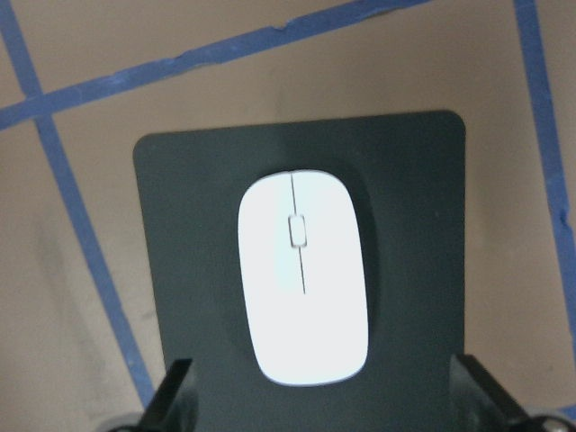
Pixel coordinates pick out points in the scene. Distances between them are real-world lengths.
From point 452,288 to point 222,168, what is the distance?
13.4 centimetres

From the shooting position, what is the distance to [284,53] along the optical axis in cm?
20.0

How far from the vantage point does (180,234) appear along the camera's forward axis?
0.217 m

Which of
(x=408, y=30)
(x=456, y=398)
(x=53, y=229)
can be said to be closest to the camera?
(x=456, y=398)

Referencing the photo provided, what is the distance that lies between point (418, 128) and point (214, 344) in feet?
0.510

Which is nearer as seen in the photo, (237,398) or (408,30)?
(408,30)

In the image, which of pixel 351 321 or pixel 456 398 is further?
pixel 351 321

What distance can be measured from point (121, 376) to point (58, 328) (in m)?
0.044

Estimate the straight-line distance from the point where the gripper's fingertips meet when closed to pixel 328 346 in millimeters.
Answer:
54

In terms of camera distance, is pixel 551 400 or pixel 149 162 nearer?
pixel 149 162

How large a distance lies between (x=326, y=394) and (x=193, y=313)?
0.282 ft

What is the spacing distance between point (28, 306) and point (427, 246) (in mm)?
216

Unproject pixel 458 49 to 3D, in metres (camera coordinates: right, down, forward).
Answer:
(0.080, -0.079, 0.198)

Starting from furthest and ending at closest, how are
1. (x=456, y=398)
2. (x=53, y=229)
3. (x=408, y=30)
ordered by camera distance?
(x=53, y=229)
(x=408, y=30)
(x=456, y=398)

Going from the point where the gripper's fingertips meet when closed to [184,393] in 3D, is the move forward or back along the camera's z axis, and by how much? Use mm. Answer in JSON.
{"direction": "back", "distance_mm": 31}

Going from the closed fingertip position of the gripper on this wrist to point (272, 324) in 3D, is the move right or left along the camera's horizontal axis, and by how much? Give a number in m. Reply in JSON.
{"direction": "left", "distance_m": 0.020}

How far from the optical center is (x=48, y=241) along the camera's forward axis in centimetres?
21.9

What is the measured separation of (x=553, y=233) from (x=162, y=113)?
0.679 feet

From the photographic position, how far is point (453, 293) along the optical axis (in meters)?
0.220

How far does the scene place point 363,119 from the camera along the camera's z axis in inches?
8.05

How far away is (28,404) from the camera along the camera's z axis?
0.238 meters

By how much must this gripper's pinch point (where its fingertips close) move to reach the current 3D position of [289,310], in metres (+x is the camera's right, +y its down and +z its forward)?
(-0.012, -0.011, 0.045)

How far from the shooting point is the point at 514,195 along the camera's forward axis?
0.211 metres

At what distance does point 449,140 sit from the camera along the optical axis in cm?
20.6

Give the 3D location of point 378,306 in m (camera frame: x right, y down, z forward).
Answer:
(0.047, 0.048, 0.222)

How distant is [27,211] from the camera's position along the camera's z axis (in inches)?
8.52

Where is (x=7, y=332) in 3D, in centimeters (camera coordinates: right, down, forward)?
(-15.6, 6.4, 23.0)
